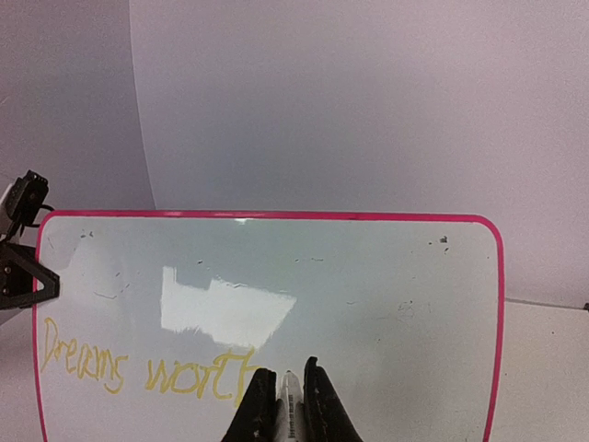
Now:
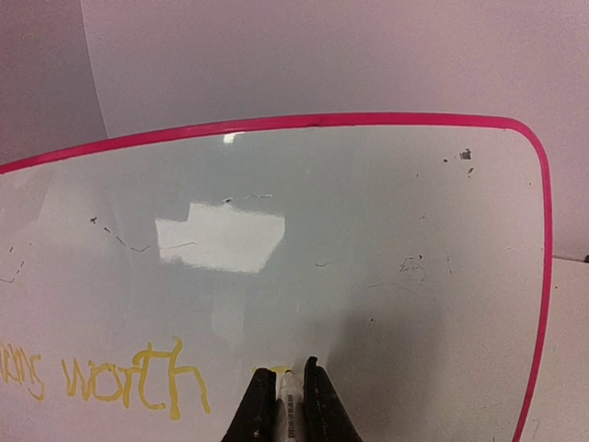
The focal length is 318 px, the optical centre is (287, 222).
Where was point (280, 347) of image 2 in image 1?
[319, 355]
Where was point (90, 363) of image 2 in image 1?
[176, 362]
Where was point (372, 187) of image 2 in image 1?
[383, 258]
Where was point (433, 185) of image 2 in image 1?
[421, 258]
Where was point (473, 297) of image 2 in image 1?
[446, 330]
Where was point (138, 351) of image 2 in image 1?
[219, 354]
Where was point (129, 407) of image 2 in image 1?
[201, 397]
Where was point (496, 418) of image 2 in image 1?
[466, 421]
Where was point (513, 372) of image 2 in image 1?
[477, 386]
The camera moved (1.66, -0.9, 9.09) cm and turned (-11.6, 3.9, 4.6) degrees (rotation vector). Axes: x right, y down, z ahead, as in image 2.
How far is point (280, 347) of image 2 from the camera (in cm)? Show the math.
In image 1: (319, 355)
Lens distortion: too large to triangulate
Depth by eye ≈ 13.9 cm
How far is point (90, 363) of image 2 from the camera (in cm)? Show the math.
In image 1: (176, 362)
Lens distortion: too large to triangulate
Depth by eye ≈ 14.9 cm
